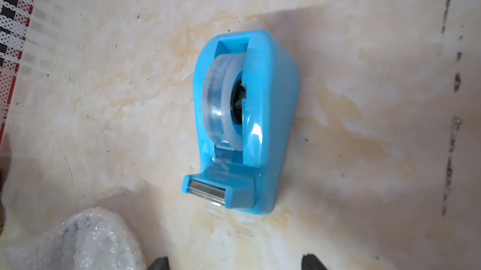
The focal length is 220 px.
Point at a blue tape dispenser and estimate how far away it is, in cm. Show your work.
Position in the image: (255, 111)
Endpoints: (220, 204), (258, 30)
Size in the image = √((258 − 220)² + (204 − 30)²) = 178 px
Physical size ≈ 8.8 cm
Depth = focal length × physical size / size in the image = 220 × 8.8 / 178 = 10.9 cm
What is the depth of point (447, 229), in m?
0.099
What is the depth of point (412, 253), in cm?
10.4
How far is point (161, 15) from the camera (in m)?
0.240
